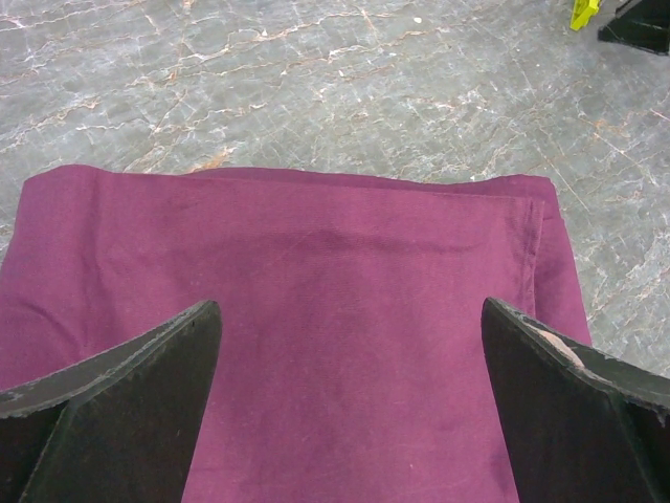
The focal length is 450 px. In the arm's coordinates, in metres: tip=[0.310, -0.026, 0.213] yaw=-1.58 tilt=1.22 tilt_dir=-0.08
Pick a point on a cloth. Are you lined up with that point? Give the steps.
Cloth: pixel (349, 266)
Spot straight below the gripper: (310, 356)
Error right in the picture ≈ 0.022 m
Error up in the picture ≈ 0.057 m
Picture right, in the arm's axes = (cos(yaw), sin(yaw)) = (cos(-1.58), sin(-1.58)) = (-0.009, -1.000)
Picture up, in the arm's axes = (-sin(yaw), cos(yaw)) = (1.000, -0.009)
Move = error right · picture right + error up · picture up = 0.022 · (-0.009, -1.000) + 0.057 · (1.000, -0.009) = (0.057, -0.023) m
New position = tip + move = (0.310, -0.026) + (0.057, -0.023) = (0.367, -0.049) m
Distance to move = √(0.057² + (-0.023)²) = 0.061 m
Lined up (within 0.02 m)? 0.061 ≥ 0.02, so no
